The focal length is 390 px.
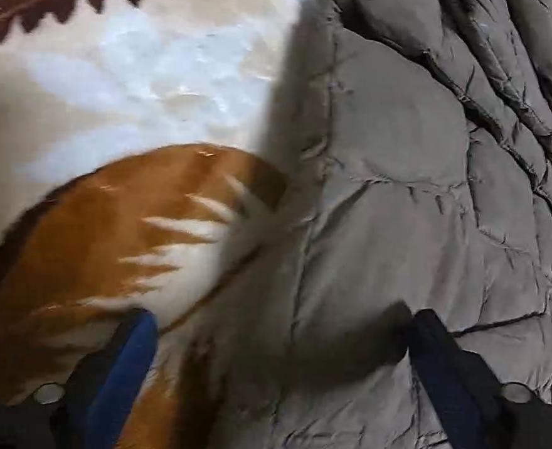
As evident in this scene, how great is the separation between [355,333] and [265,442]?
0.045 metres

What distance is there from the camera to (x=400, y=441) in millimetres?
117

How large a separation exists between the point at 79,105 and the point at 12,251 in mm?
56

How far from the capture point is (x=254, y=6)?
0.179 meters

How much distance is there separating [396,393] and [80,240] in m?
0.117

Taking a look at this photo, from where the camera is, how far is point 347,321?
0.117m

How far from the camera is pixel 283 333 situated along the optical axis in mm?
107

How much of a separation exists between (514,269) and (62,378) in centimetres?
21.8

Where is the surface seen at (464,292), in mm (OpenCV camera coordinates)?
(84, 31, 157)

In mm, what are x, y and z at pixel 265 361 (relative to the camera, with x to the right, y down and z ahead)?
(-3, 39, 104)

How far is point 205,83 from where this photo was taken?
154 millimetres

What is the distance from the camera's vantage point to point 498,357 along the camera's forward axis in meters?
0.158

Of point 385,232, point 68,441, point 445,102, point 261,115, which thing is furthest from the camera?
point 445,102

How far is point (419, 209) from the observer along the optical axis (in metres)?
0.152

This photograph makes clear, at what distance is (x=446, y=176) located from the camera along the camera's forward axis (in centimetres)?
17.2

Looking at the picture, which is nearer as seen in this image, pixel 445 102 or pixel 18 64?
pixel 18 64

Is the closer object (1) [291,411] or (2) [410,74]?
(1) [291,411]

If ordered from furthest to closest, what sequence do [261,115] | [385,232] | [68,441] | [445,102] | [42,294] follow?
[445,102]
[261,115]
[385,232]
[42,294]
[68,441]

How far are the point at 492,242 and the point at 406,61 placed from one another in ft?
0.350

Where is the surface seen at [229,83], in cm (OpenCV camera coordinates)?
(-2.0, -6.2, 16.1)

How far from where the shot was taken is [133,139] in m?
0.130

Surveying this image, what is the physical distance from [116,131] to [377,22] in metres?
0.142
